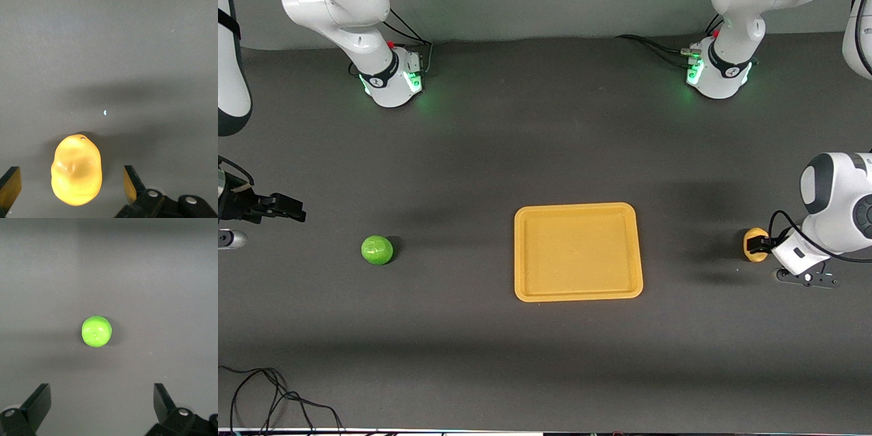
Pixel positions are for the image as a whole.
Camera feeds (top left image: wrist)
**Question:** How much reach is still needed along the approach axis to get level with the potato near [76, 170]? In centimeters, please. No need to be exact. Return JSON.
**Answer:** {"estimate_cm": 3}

